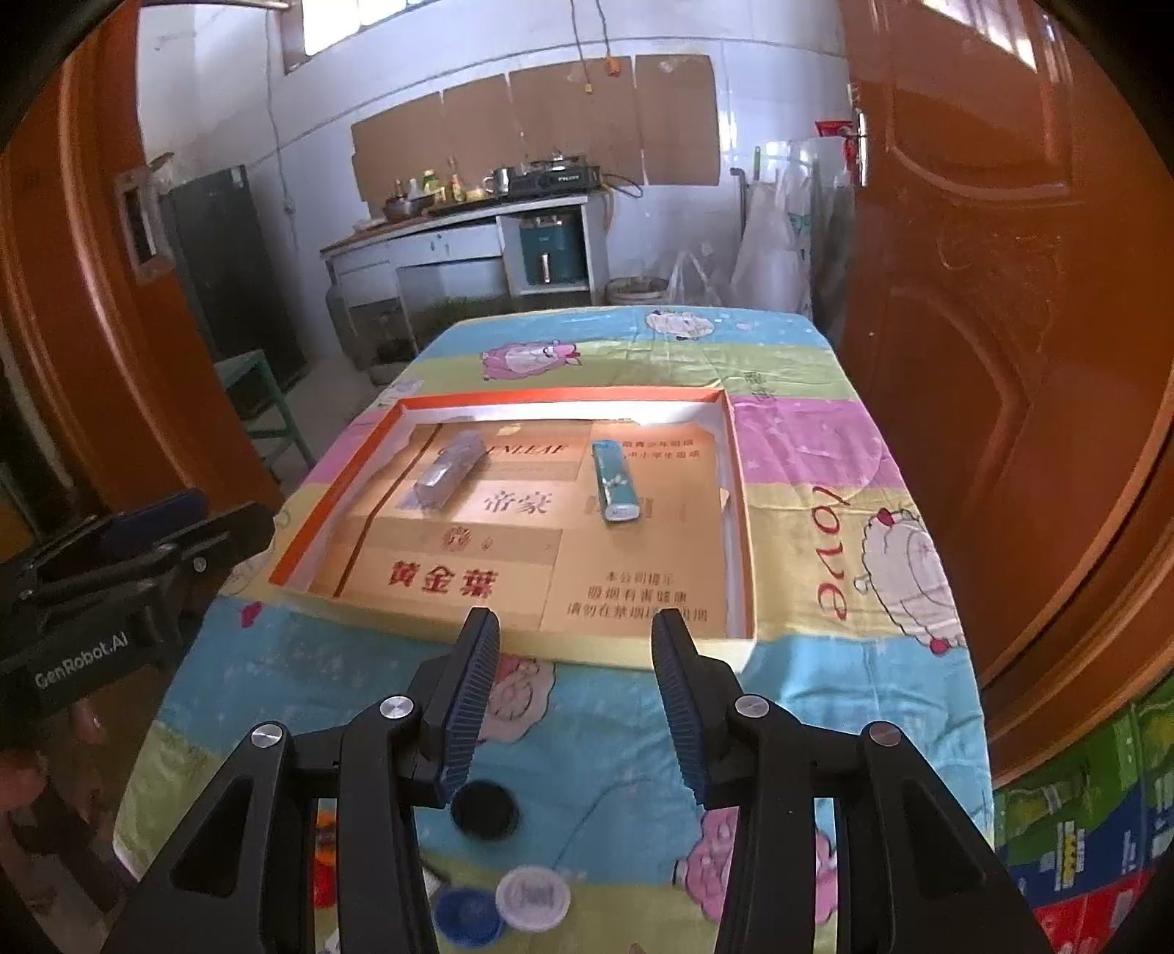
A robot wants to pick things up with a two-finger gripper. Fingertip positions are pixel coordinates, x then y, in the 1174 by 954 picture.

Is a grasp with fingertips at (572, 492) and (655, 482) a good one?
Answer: Yes

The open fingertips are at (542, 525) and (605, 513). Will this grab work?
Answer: No

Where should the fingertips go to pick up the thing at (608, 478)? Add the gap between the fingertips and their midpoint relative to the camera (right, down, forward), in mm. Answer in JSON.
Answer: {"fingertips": [[581, 487], [643, 477]], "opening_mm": 45, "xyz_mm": [24, -15, 317]}

